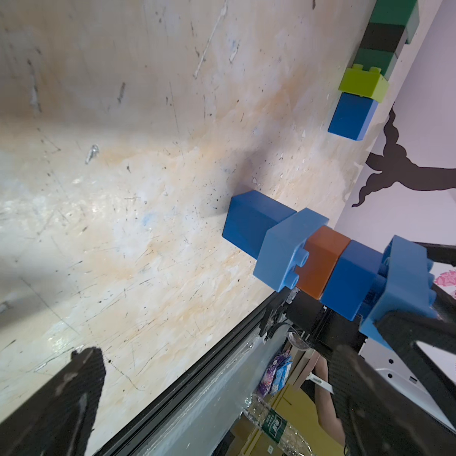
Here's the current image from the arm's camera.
Q1. How far must the end effector move forward until its tips are level with the blue lego brick at (283, 254)? Use cm. No need to be exact. Say it as you would aloud.
A1. six centimetres

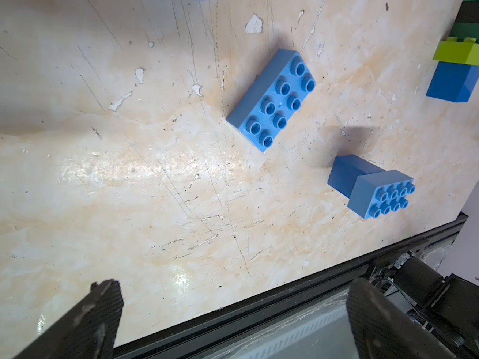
Q2. How far must the end effector move forward until its tips are level with the square blue studded plastic brick at (271, 102)? Use cm. No need to be exact. Say it as you would aloud.
A2. ten centimetres

